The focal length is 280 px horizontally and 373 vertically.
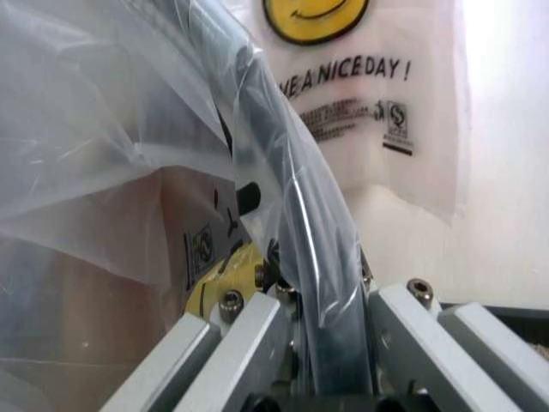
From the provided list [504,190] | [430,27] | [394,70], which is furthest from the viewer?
[504,190]

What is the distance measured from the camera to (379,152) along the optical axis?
0.325 meters

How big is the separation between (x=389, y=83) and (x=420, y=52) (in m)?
0.042

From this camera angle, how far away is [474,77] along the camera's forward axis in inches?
11.07

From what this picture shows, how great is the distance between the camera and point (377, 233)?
0.396 meters

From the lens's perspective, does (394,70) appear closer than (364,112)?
Yes

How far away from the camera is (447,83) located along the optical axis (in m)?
0.227

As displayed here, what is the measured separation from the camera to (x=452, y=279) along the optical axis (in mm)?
389

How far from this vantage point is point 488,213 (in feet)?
1.097

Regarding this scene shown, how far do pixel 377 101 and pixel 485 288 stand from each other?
0.855 feet

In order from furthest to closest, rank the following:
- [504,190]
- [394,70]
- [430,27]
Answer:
[504,190] > [394,70] > [430,27]

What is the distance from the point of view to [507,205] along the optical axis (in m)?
0.324

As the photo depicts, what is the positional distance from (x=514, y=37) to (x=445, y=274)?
23.1cm

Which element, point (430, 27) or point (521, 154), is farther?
point (521, 154)

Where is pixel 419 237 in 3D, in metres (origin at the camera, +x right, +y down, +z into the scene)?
(0.201, 0.031, 0.377)

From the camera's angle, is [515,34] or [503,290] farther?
[503,290]

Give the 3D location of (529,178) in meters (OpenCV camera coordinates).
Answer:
(0.285, -0.023, 0.305)

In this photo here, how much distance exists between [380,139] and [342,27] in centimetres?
10.1

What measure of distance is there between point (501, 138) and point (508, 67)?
0.186 ft

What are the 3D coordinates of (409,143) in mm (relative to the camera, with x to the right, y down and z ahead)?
(141, -48, 284)

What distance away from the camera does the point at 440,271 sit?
0.389 m

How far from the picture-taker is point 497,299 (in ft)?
1.248
